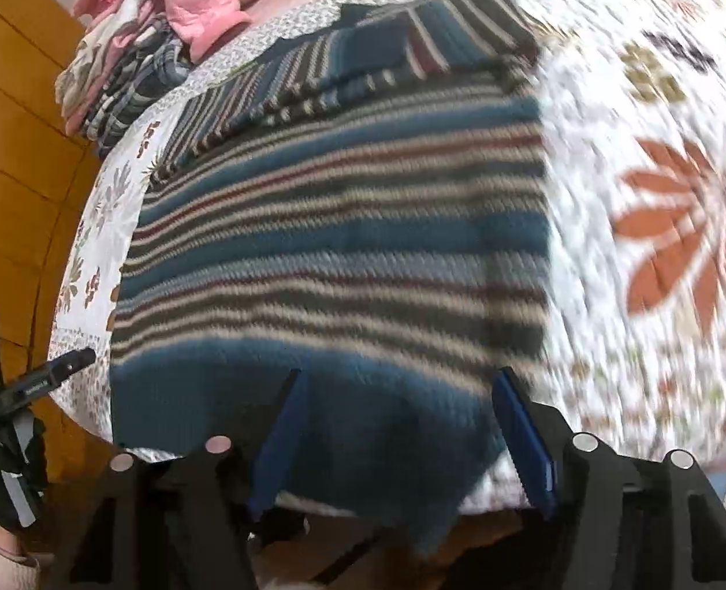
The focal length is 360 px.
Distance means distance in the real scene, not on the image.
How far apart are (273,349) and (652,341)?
0.252m

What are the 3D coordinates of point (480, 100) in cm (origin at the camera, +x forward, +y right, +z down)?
(24.5, 9.2, -15.7)

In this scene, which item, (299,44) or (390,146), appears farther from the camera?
(299,44)

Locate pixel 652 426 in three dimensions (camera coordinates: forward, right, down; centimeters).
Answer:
(13.3, 15.2, 7.4)

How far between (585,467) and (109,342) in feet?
1.763

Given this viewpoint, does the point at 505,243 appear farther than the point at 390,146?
No

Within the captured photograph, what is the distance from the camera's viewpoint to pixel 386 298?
23.0 centimetres

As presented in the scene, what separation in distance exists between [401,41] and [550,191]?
236 millimetres

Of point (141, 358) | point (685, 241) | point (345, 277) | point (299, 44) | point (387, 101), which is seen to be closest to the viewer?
point (685, 241)

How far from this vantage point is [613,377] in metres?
0.153

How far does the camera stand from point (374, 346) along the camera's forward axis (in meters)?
0.223

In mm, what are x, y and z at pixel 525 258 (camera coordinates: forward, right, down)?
(190, 94, -21)

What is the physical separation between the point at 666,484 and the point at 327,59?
442 millimetres

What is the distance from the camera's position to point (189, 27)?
0.567 metres

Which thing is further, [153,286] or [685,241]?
[153,286]

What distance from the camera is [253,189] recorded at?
33.3 cm

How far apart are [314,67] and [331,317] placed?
11.71 inches

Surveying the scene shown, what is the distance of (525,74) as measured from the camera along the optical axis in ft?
0.745

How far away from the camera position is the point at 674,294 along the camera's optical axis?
5.79 inches

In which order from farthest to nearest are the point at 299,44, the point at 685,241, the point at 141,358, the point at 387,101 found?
1. the point at 299,44
2. the point at 141,358
3. the point at 387,101
4. the point at 685,241

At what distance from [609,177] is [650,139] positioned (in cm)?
5.5

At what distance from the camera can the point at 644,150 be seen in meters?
0.178

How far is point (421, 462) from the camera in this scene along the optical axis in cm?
18.6
